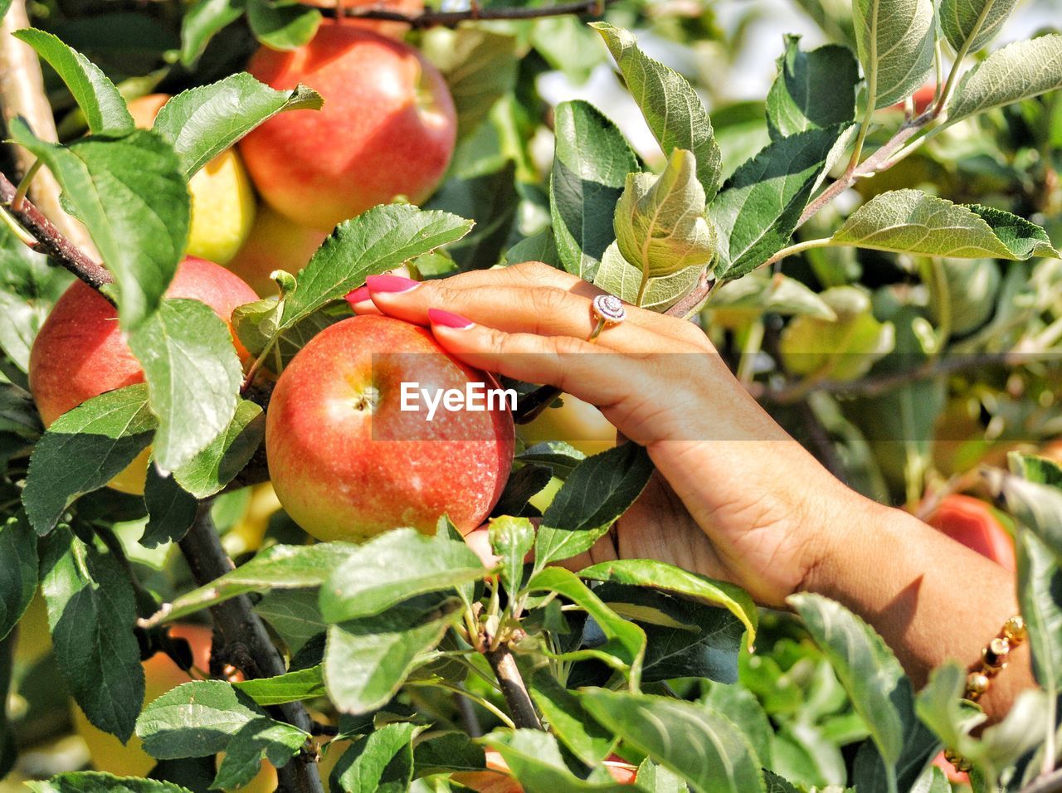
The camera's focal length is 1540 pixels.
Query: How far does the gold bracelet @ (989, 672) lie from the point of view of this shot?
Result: Depth: 470 millimetres.
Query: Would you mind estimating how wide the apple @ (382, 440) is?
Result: I'd estimate 75 millimetres.
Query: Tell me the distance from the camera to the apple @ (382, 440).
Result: Its depth is about 455 millimetres.
